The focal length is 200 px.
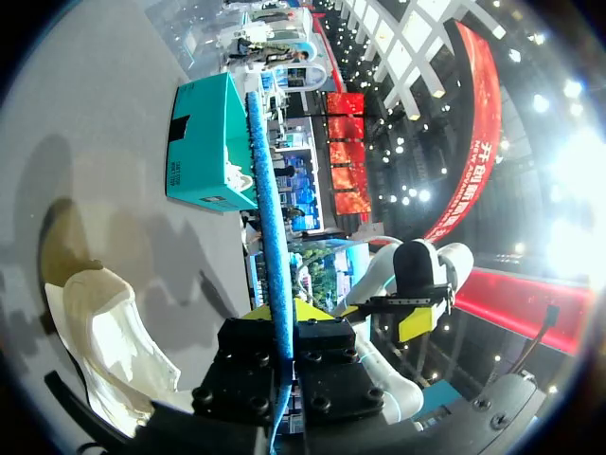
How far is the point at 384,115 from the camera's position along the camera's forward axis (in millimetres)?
5455

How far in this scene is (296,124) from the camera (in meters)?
6.587

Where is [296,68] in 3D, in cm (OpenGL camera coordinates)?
(0.9, 437.4, -428.0)

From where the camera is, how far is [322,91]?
6254 millimetres

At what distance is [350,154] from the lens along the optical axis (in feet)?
21.743

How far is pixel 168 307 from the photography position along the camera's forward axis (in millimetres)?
307

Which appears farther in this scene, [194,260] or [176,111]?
[194,260]

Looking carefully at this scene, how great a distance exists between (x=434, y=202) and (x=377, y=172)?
2739 mm

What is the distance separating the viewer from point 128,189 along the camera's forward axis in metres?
0.234

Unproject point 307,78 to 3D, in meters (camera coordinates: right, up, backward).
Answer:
(0.307, 4.255, -4.587)

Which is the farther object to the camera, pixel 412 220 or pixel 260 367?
pixel 412 220

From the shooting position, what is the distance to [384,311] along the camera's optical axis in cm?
25.0

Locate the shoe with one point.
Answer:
(105,352)

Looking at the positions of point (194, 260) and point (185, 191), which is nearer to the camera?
point (185, 191)

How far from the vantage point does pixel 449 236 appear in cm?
402.0

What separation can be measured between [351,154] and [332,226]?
8.638 ft

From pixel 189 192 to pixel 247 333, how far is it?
0.370 metres

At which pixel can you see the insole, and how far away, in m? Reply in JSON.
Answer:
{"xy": [267, 209], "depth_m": 0.065}

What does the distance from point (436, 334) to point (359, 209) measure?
4.863 m
